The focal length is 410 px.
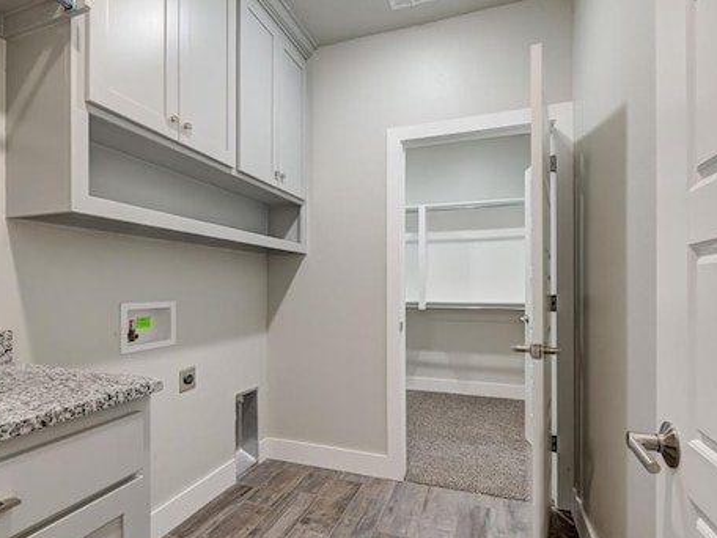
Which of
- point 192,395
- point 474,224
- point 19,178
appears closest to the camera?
point 19,178

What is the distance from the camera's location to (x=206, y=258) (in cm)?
214

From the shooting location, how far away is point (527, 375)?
121 inches

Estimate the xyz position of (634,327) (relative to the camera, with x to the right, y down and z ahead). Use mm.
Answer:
(855, 188, 1333)

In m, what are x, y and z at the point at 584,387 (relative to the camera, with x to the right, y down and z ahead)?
(1.08, 0.58, 2.03)

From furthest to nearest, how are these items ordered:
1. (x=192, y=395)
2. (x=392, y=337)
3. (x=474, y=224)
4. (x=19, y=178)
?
(x=474, y=224), (x=392, y=337), (x=192, y=395), (x=19, y=178)

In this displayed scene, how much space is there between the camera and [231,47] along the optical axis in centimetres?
190

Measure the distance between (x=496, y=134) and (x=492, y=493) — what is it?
6.66ft

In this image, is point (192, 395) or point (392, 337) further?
point (392, 337)

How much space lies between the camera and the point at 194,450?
6.59 ft

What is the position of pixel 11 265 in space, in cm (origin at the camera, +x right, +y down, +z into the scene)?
(-113, -1, 126)

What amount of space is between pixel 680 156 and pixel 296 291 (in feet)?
7.24

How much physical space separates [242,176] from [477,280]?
3.06 m

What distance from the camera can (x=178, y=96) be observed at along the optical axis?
60.8 inches

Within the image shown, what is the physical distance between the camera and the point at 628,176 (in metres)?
1.42

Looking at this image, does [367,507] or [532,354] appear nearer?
[532,354]

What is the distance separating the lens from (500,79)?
238cm

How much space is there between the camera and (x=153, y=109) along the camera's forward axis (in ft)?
4.66

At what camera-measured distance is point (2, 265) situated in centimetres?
124

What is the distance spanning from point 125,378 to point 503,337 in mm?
3899

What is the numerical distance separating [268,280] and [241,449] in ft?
3.58

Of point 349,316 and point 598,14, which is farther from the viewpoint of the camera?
point 349,316

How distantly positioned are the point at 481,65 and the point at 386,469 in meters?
2.42
